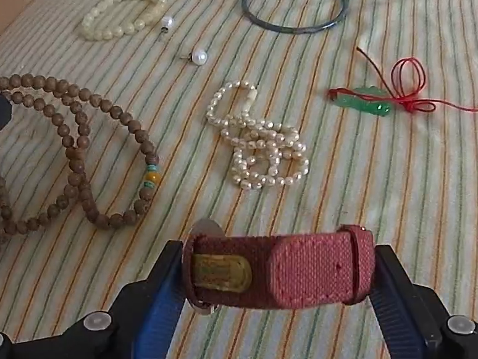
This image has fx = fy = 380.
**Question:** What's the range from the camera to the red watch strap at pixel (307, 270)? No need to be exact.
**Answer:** Estimated at 9 cm.

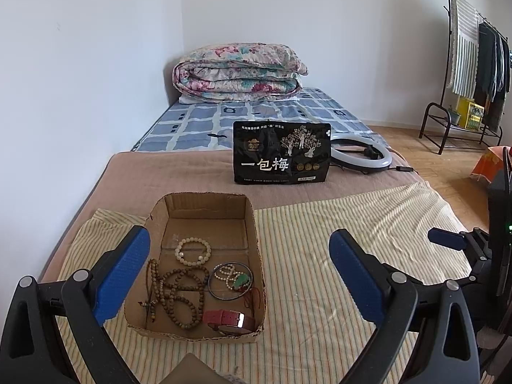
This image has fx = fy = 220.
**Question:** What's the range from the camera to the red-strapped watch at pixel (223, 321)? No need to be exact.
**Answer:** Estimated at 21 cm.

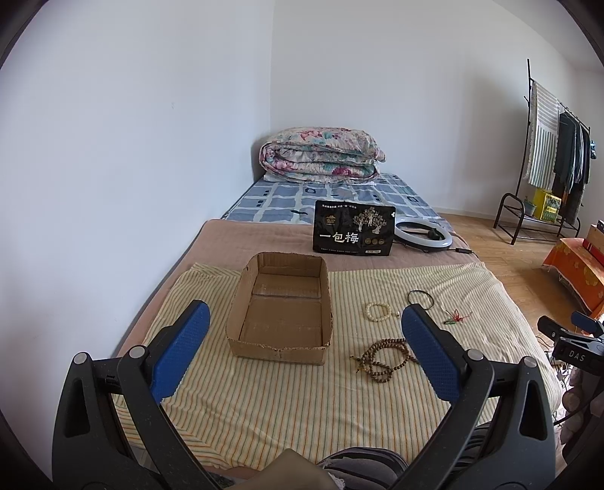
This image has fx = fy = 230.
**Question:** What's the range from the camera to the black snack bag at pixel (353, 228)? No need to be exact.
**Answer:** Estimated at 65 cm.

